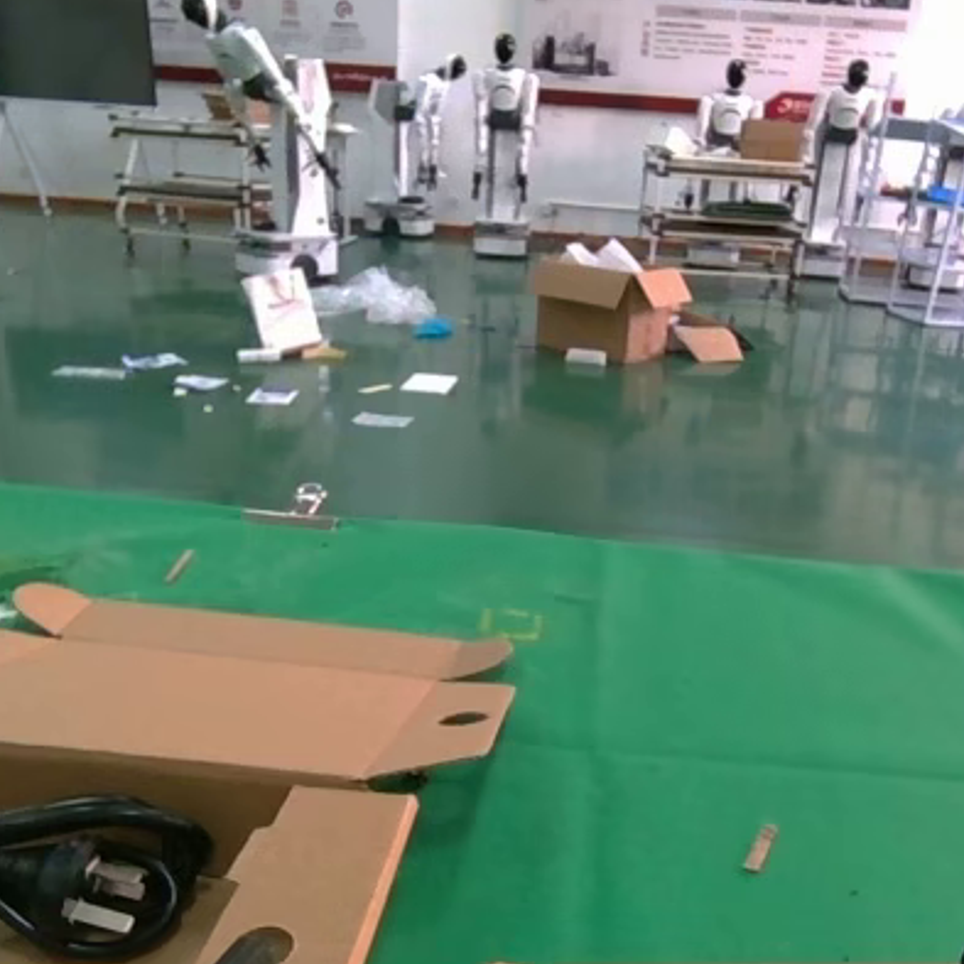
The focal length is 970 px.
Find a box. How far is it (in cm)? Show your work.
Location: (607, 310)
Edge pixels: (538, 307), (670, 318)
Size in pixels = √((670 − 538)² + (318 − 307)²) = 132 px
Physical size ≈ 56.8 cm
Depth = focal length × physical size / size in pixels = 970 × 56.8 / 132 = 417.4 cm
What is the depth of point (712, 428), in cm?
345.3
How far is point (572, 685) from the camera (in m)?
0.56
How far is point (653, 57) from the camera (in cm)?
541.3
